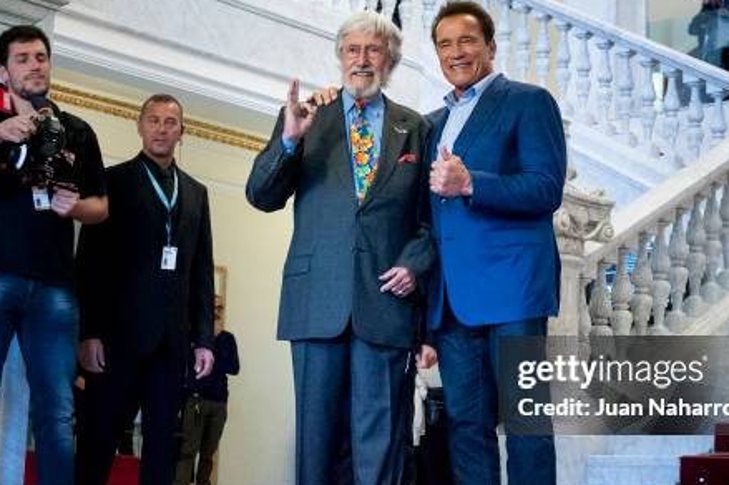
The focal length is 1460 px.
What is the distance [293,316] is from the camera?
3705 mm

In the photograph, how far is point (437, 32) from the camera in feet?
12.2

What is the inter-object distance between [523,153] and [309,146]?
21.9 inches

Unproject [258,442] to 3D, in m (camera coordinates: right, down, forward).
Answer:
(-0.84, 1.58, 11.51)

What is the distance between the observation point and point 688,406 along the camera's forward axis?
5.99m

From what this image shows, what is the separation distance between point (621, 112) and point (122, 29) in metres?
3.48

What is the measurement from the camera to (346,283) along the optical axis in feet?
12.0

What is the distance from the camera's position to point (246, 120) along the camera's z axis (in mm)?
9718

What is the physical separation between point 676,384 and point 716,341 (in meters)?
0.54

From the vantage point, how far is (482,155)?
12.0 feet

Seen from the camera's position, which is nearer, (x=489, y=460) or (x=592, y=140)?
(x=489, y=460)

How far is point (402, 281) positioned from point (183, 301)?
157 centimetres

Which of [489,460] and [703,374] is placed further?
[703,374]

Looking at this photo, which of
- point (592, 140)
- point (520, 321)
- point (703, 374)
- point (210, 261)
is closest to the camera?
point (520, 321)

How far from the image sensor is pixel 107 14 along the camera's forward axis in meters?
8.15

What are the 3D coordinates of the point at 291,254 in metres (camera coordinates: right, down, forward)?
(-0.19, 0.03, 3.81)

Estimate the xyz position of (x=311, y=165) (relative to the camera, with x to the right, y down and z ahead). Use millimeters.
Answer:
(-137, -199, 3774)

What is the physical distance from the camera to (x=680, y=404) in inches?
237

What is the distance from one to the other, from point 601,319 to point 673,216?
92cm

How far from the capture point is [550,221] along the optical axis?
3703 mm

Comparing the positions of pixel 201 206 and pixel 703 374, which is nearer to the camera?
pixel 201 206

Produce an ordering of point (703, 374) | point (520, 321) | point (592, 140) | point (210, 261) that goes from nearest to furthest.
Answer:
point (520, 321)
point (210, 261)
point (703, 374)
point (592, 140)

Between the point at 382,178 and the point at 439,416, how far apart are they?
2751mm
